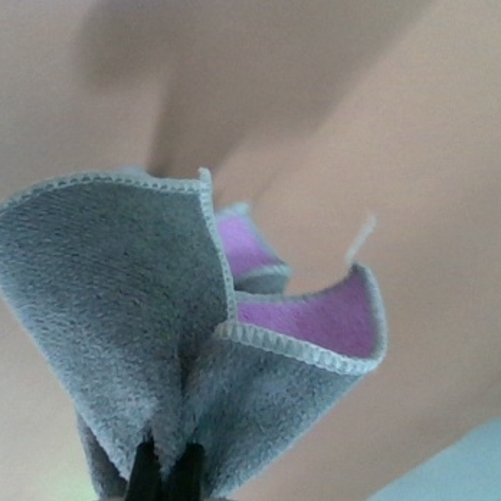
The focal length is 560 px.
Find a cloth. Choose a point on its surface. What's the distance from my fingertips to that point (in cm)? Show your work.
Where the fingertips would meet: at (171, 470), depth ~ 16.4 cm
Cloth: at (149, 297), depth ~ 15.3 cm
Forward = object depth - fingertip depth = 15.3 - 16.4 = -1.1 cm
Right of the fingertips ~ -0.5 cm
Down from the fingertips ~ -5.1 cm
Straight-line distance = sqrt(forward**2 + right**2 + down**2) = sqrt((-1.1)**2 + (-0.5)**2 + (-5.1)**2) = 5.2 cm
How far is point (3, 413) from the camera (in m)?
0.411
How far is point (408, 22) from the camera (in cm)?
26.3
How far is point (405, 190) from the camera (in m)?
0.343
